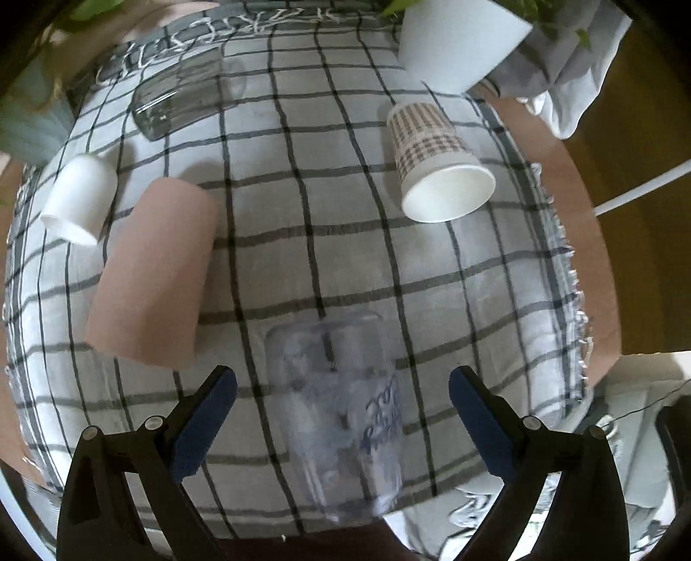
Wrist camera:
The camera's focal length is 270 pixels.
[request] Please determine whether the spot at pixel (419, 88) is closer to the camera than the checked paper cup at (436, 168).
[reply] No.
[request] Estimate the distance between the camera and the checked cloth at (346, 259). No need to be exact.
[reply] Around 19 centimeters.
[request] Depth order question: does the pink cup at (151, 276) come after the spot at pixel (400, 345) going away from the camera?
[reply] No.
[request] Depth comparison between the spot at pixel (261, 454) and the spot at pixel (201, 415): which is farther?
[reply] The spot at pixel (261, 454).
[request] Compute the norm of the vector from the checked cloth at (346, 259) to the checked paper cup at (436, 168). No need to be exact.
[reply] Around 9 centimeters.
